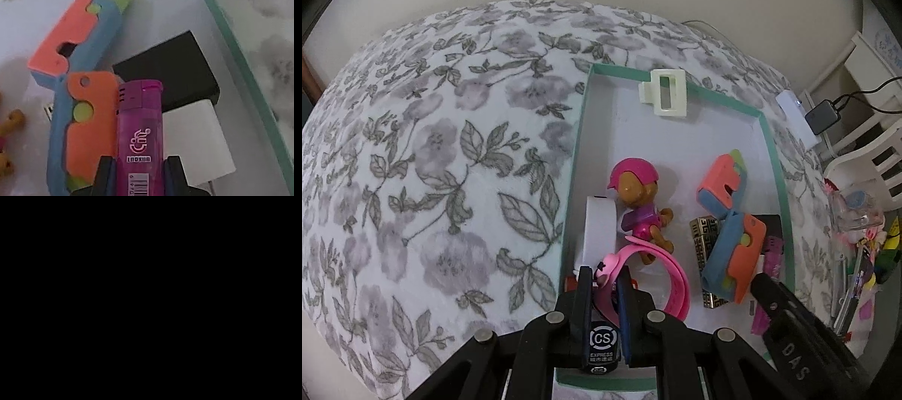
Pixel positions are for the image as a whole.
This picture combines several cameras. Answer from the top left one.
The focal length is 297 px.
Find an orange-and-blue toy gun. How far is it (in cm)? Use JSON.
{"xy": [78, 75], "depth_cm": 15.5}
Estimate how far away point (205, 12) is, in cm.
19.5
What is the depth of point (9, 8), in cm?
23.4
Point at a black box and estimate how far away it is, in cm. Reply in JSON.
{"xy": [170, 68], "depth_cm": 16.2}
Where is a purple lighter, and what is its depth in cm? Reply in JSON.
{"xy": [139, 167], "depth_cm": 11.7}
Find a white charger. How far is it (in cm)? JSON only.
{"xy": [196, 143], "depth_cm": 14.8}
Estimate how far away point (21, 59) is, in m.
0.213
